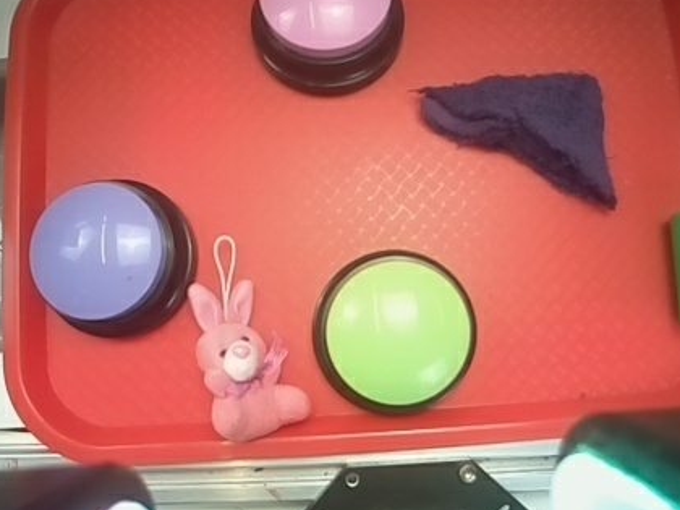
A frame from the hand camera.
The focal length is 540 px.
Operator: Distance between the purple rag located at (530, 127) and the red tray located at (169, 89) please
Robot: About 211 millimetres.
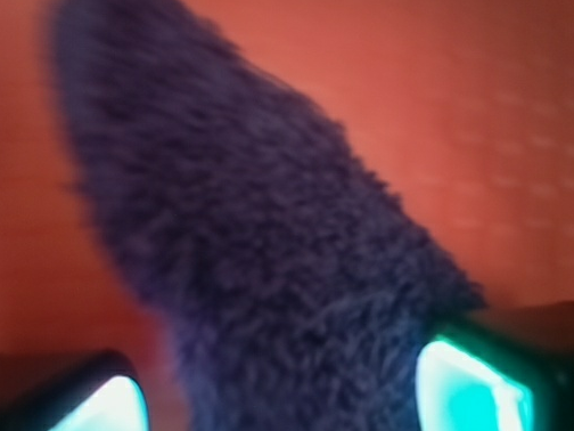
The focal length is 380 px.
Operator: Distance between the spot at (158, 275) and the spot at (396, 83) please
Robot: About 59 millimetres.
